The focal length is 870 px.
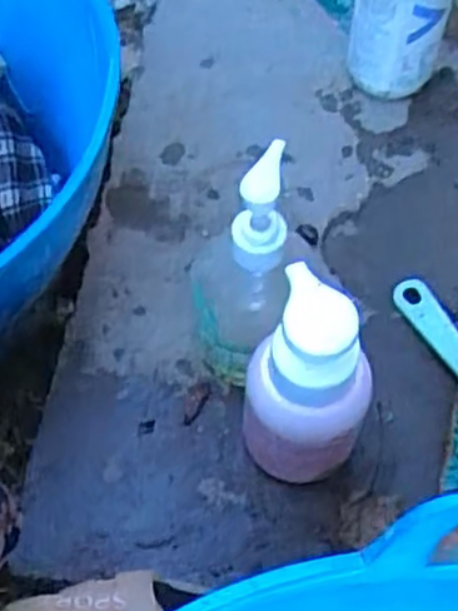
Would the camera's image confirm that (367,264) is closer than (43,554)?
No

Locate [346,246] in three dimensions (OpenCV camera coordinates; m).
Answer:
(0.083, -0.042, 0.623)

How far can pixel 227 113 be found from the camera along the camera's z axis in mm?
689

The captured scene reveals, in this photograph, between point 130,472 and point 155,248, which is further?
point 155,248

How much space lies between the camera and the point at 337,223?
633mm

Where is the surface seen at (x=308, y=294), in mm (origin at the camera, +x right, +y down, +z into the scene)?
(38, -5, 422)

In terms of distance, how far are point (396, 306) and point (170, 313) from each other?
15.1 cm

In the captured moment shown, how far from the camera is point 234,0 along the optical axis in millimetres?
742

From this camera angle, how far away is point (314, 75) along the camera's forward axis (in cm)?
70.1

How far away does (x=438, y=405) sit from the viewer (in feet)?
1.829

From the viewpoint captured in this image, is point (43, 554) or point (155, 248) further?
point (155, 248)

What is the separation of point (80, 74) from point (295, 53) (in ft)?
0.591

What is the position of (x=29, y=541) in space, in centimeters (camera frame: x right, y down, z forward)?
(-11.9, 14.0, 50.9)

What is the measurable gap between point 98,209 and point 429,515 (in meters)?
0.407

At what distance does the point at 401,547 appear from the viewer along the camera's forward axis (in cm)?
31.1

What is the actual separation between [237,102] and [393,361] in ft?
0.829

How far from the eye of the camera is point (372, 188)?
2.129 ft

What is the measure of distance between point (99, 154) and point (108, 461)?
7.33 inches

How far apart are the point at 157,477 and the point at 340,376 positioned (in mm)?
163

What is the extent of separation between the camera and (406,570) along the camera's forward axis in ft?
1.057

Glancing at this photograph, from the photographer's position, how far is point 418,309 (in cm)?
58.0
